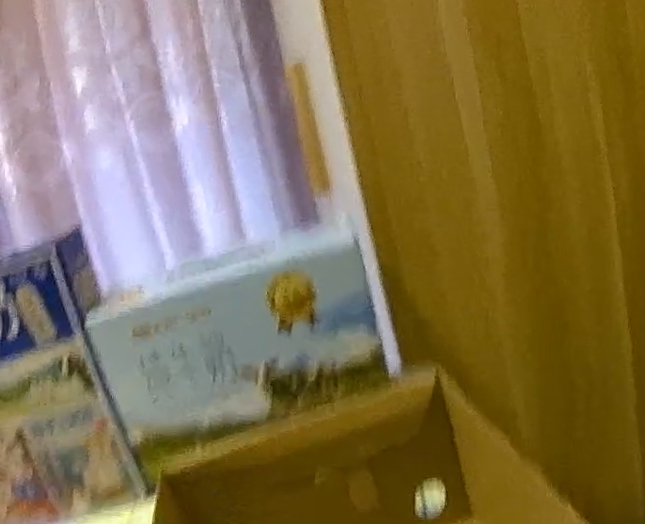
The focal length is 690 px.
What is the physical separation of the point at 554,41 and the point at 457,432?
0.512m

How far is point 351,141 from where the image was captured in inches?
30.76

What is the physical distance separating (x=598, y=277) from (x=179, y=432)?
0.537 m

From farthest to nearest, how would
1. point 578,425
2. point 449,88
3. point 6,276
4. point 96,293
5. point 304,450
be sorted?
point 578,425 > point 449,88 > point 96,293 > point 6,276 > point 304,450

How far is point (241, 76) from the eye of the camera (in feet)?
5.016

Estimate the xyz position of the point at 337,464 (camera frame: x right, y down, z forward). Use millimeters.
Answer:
(8, 142, 487)

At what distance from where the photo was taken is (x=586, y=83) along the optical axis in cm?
78.9

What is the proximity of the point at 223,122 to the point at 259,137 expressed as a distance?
88mm

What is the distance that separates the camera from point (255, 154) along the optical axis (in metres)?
1.568

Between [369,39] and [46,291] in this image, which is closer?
[46,291]

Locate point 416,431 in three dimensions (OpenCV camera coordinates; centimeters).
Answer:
(6.7, 12.1, 49.3)

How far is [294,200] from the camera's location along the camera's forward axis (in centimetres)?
159.7

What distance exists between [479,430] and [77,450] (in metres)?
0.451

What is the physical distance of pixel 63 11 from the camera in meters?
1.497

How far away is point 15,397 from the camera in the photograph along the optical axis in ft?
2.177

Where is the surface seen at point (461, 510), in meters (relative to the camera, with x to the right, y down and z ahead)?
(0.104, 0.191, 0.513)

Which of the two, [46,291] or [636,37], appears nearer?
[46,291]

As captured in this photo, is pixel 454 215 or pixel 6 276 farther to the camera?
pixel 454 215

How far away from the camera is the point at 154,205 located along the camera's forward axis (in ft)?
5.230

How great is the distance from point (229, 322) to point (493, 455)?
0.326 meters

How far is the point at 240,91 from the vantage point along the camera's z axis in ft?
5.035

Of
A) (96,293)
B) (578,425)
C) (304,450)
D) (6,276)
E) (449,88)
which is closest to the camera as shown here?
(304,450)

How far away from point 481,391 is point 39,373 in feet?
1.714
